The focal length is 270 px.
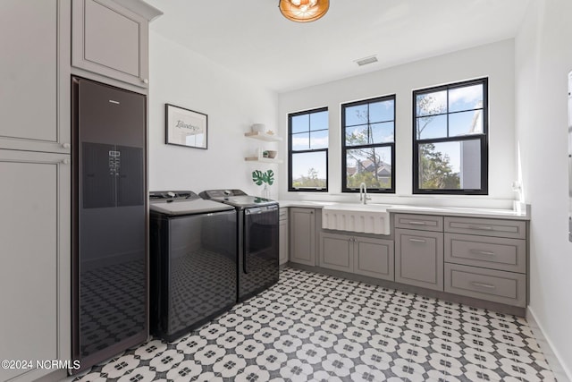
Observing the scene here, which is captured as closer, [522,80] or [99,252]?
[99,252]

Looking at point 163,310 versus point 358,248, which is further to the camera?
point 358,248

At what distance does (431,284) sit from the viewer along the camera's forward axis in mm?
2719

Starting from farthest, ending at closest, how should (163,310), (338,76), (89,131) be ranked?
(338,76)
(163,310)
(89,131)

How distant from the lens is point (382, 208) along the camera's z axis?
3.07m

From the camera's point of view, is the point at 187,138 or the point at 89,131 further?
the point at 187,138

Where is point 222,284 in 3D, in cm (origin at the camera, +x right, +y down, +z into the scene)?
(-57, 84, 241)

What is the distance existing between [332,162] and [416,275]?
191cm

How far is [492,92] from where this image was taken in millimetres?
2904

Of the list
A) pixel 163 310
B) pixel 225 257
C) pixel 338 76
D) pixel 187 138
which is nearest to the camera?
pixel 163 310

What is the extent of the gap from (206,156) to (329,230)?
69.5 inches

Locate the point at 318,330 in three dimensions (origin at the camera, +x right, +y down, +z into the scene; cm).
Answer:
(26, 111, 213)

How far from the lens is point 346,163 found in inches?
157

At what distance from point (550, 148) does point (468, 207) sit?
54.8 inches

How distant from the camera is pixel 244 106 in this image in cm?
379

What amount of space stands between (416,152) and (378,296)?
1.82m

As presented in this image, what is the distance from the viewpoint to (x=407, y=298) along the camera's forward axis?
275 centimetres

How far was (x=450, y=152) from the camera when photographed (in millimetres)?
3189

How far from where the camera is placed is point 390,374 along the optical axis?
164cm

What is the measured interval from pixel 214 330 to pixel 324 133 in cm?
306

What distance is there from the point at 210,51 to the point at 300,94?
1649 mm

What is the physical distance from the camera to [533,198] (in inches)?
84.7

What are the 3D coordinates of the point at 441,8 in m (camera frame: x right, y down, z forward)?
(1.32, -1.56, 2.29)
